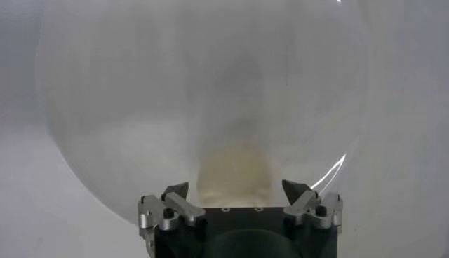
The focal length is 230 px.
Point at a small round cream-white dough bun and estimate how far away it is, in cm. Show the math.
Pixel: (235, 175)
Endpoints: (198, 176), (269, 173)
Span in the image = √((269 − 198)² + (176 − 173)²) = 71 px
Real span ≈ 7.9 cm
Distance = focal length × real span ÷ span in the image = 230 × 7.9 ÷ 71 = 25.6 cm
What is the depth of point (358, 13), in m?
0.237
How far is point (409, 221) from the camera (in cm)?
31.3
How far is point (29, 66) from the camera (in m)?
0.207
